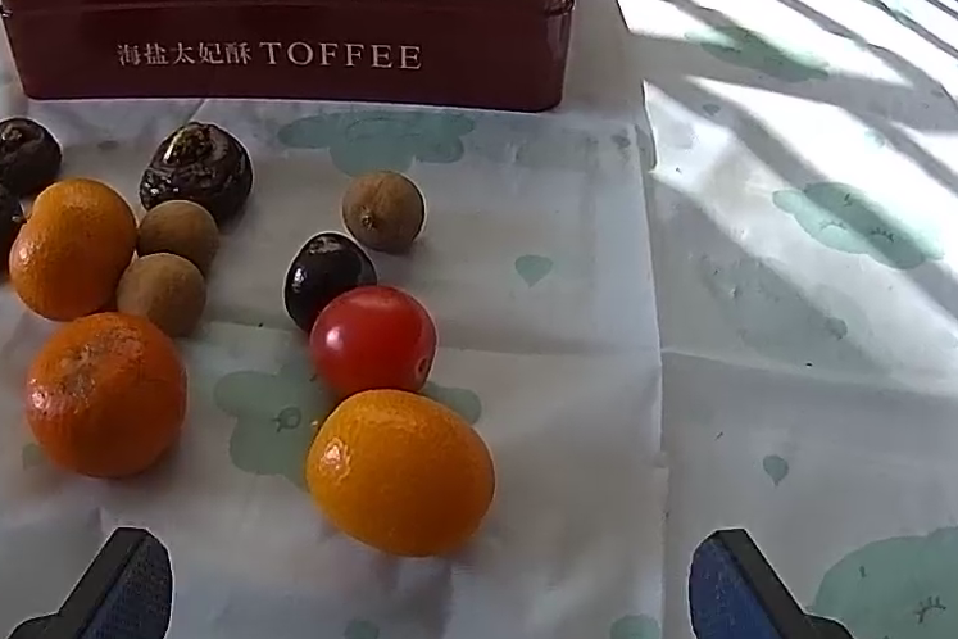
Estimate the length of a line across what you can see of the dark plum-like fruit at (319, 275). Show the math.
Real size: about 2.6 cm
Edges: (284, 302), (360, 246)
Size in pixels = sqrt((360 - 284)^2 + (302 - 246)^2) = 94 px
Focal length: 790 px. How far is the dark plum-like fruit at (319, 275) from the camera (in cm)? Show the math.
Depth = focal length * real size / size in pixels = 790 * 2.6 / 94 = 21.9 cm
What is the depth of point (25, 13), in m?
0.272
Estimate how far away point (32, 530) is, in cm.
17.3
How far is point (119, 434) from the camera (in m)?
0.173
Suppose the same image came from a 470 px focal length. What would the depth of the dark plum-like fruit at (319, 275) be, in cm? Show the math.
Depth = focal length * real size / size in pixels = 470 * 2.6 / 94 = 13.0 cm
